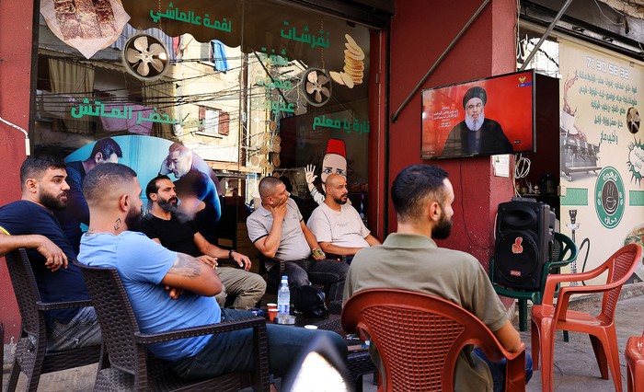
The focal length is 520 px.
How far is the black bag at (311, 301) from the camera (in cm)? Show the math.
Edges: (291, 301), (325, 301)
Actual size ≈ 21.3 cm
Size in the image = 325 − 291 = 34 px
Depth = focal length × actual size / size in the image = 520 × 21.3 / 34 = 325.8 cm
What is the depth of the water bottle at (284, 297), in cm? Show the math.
Edges: (284, 275), (283, 314)
Actual size ≈ 24.7 cm
Size in the image = √((284 − 283)² + (314 − 275)²) = 39 px
Depth = focal length × actual size / size in the image = 520 × 24.7 / 39 = 329.3 cm
